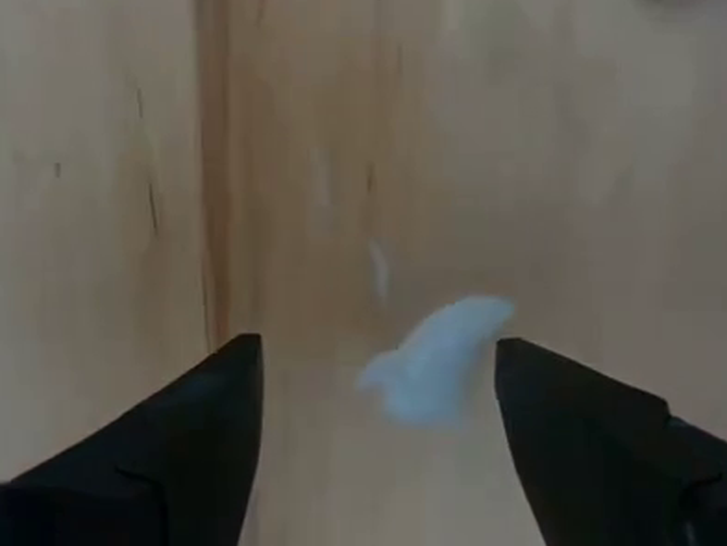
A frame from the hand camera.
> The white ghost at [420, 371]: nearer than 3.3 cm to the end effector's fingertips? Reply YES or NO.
YES
